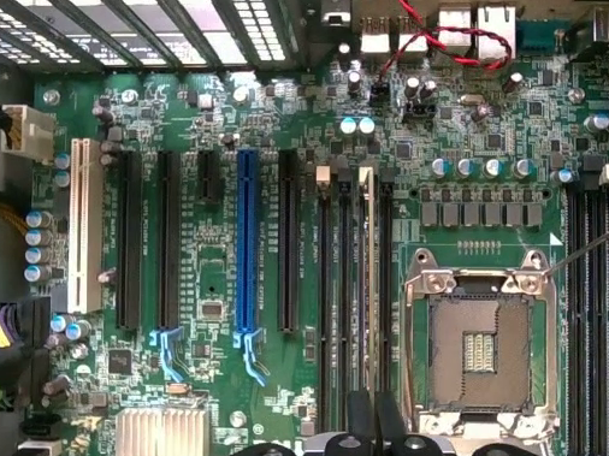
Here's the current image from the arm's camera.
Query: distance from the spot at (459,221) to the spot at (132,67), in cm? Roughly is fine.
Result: 19cm.
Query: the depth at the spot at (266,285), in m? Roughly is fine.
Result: 0.24m.
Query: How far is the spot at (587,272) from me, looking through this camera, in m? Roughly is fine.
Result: 0.23m.
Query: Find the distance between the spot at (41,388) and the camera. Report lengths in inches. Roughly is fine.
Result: 9in.
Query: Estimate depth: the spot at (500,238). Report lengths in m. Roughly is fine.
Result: 0.23m.
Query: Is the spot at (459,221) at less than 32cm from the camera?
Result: Yes.
